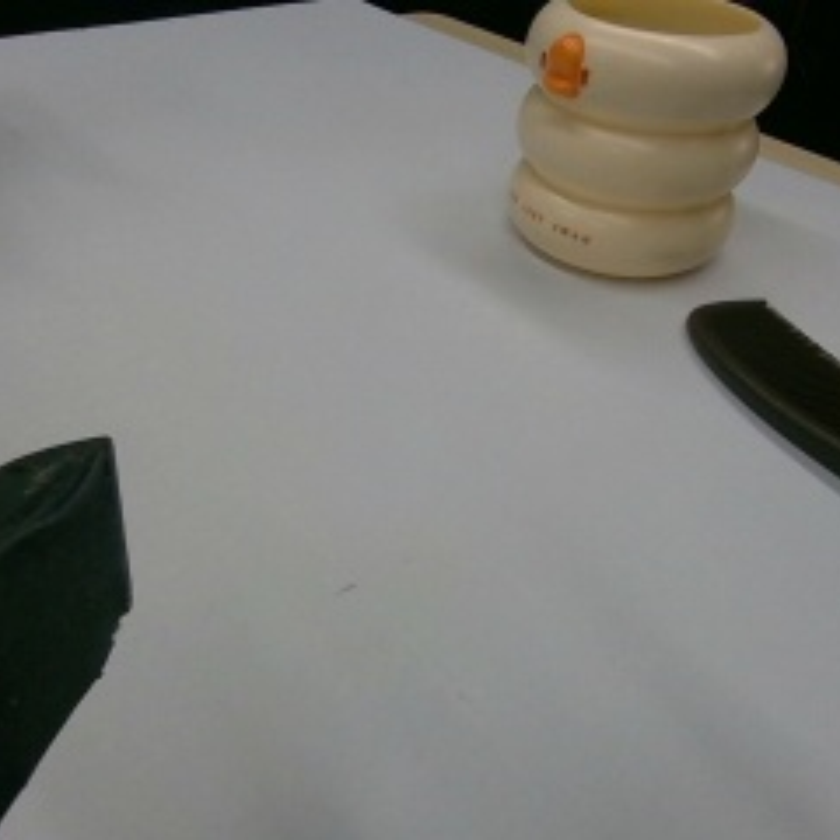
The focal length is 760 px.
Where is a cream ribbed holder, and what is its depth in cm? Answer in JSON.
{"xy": [659, 71], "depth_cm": 27.4}
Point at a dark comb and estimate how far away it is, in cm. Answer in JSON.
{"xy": [820, 404], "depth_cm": 26.3}
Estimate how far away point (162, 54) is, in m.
0.53
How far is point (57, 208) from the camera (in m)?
0.36
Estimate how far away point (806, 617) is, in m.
0.21
